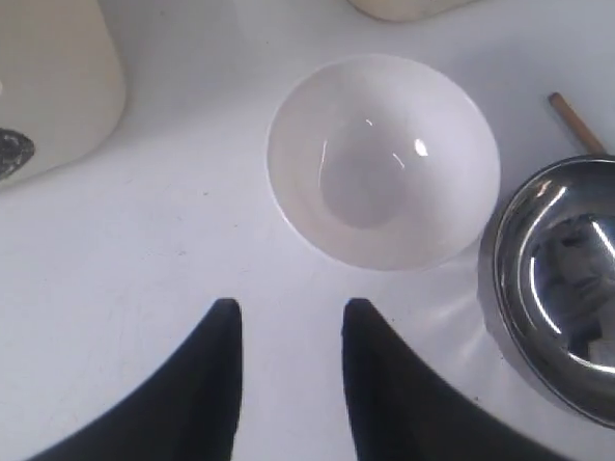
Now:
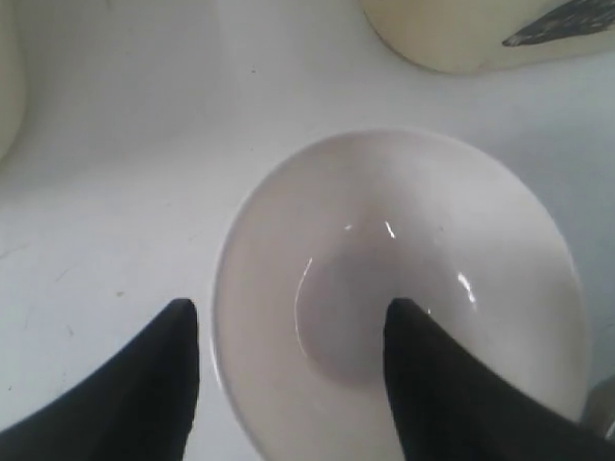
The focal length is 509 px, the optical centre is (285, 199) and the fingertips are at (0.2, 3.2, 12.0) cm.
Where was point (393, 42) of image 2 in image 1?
[359, 4]
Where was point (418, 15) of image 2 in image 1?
out of view
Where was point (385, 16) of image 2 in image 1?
out of view
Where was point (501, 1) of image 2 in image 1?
out of view
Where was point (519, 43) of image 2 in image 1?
out of view
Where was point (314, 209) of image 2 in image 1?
[319, 114]
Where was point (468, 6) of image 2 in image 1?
out of view
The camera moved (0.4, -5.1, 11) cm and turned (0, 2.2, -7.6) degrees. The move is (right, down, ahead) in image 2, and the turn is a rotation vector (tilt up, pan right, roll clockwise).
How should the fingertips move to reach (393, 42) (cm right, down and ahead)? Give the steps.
Same point in image 1: (359, 4)
Lens distortion: small
Without the rotation = (359, 4) rotated by (0, -2.2, 7.6) degrees = (364, 15)
Disparity in x = 364 - 393 = -29 px
Pixels from centre = 364 - 285 = 79 px
Depth = (focal length * move right - pixels from centre * move ahead) / disparity = (509 * 0.4 - 79 * 11) / (-29) = (203.6 - 869) / (-29) = -665.4 / (-29) = 22.9 cm
Right of the camera = (x - centre x) * depth / focal length = (393 - 285) * 22.9 / 509 = 4.9 cm
Down from the camera = (y - centre y) * depth / focal length = (42 - 199) * 22.9 / 509 = -7.1 cm
From the fingertips = (right, down, depth) - fingertips = (4.9, -7.1, 22.9) - (0.2, 3.2, 12.0) = (4.7, -10.3, 10.9) cm
Between the fingers? no
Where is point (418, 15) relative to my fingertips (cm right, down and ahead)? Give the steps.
Same point in image 1: out of view, so can't triangulate
Estimated depth: about 20.3 cm
Right of the camera = (x - centre x) * depth / focal length = (418 - 285) * 20.3 / 509 = 5.3 cm
Down from the camera = (y - centre y) * depth / focal length = (15 - 199) * 20.3 / 509 = -7.3 cm
From the fingertips = (right, down, depth) - fingertips = (5.3, -7.3, 20.3) - (0.2, 3.2, 12.0) = (5.1, -10.5, 8.3) cm
Between the fingers? no
